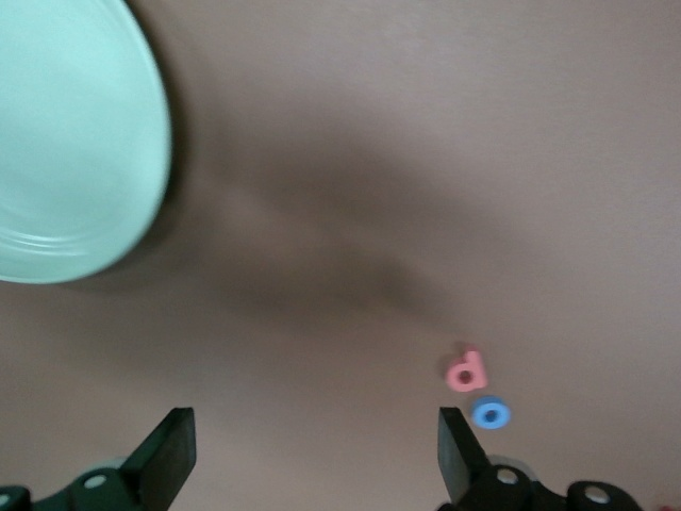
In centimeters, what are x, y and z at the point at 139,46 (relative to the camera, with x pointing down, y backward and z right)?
(-10.6, -20.2, -10.1)

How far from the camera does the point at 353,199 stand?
24.6cm

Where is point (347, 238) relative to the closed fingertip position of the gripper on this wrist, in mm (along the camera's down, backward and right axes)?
(-75, -91, 13)

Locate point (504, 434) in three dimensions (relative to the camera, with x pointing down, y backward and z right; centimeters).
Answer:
(13.2, -31.0, 12.2)

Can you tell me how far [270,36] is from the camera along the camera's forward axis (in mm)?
215

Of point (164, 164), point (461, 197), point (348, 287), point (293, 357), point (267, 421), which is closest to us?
point (164, 164)

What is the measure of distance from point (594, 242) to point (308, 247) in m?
0.175

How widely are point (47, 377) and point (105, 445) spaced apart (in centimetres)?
7.3

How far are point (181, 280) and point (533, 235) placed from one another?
0.225m

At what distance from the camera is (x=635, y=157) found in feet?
0.754

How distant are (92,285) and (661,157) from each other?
35.8cm

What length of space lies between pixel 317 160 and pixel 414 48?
0.256ft

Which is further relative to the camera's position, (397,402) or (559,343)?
(397,402)

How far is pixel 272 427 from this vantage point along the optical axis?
315 millimetres

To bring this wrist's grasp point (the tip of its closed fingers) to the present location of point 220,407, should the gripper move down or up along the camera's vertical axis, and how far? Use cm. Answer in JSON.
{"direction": "down", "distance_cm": 4.9}

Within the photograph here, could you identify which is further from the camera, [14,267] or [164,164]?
[14,267]

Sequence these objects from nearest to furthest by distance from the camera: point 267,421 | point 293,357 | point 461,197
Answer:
point 461,197, point 293,357, point 267,421

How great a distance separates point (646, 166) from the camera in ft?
0.760

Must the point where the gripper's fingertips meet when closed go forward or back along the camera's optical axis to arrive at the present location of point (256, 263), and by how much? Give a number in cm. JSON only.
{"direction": "forward", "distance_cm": 10.0}

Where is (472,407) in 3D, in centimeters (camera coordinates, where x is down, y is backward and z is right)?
(10.7, -30.0, 9.4)

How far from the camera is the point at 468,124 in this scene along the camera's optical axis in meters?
0.227

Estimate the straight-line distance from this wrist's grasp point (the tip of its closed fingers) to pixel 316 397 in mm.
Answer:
144

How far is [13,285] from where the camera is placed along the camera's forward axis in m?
0.277

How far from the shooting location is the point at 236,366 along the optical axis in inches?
11.62

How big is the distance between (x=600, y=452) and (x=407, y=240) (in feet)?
0.762

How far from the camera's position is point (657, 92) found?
217 millimetres

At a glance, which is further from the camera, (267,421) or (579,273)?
(267,421)
